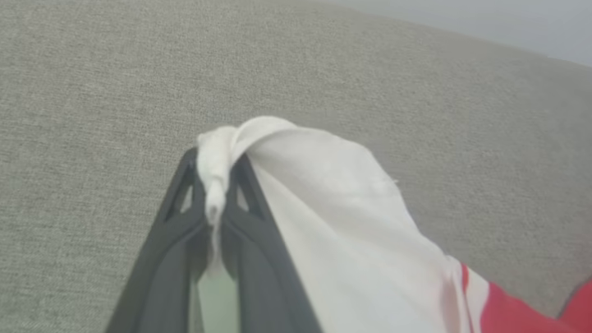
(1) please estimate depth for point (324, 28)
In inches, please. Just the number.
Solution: 14.1
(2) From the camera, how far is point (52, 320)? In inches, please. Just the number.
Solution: 5.7
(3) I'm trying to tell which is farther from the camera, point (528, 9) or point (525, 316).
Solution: point (528, 9)
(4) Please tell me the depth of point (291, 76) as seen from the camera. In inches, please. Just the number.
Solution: 11.3
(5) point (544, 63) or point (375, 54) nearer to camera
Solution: point (375, 54)
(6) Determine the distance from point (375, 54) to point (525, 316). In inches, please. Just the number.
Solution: 8.6
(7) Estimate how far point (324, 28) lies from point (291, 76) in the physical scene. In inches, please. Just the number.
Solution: 3.8
